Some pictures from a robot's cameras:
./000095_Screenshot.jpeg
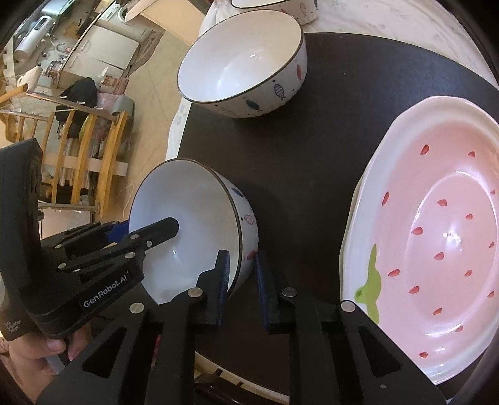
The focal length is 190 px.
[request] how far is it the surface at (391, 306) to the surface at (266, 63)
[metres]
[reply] Around 0.220 meters.
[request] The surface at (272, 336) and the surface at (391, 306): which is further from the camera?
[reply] I think the surface at (272, 336).
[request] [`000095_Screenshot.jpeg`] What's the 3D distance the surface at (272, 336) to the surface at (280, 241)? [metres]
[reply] About 0.092 meters, straight-line.
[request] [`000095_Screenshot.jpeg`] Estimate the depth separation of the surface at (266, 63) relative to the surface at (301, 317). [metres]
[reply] 0.079 meters, approximately.
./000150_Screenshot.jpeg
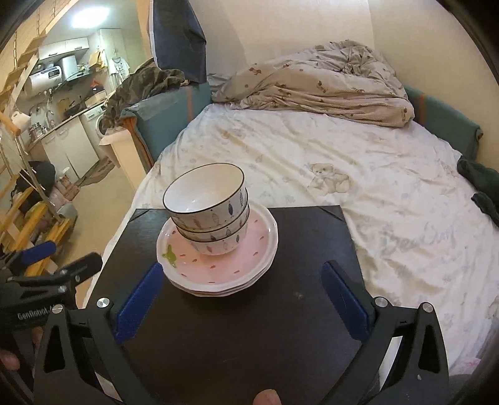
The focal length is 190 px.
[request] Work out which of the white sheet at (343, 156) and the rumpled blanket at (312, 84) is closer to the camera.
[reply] The nearer one is the white sheet.
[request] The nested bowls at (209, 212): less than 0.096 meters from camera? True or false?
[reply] false
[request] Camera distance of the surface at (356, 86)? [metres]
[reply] The depth is 0.737 meters.
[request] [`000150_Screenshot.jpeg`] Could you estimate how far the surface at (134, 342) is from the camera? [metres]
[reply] Approximately 0.208 meters.
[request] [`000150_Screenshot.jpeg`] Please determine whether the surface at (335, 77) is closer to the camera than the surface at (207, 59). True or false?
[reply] true
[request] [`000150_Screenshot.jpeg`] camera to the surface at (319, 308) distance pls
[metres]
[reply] The depth is 0.229 meters.
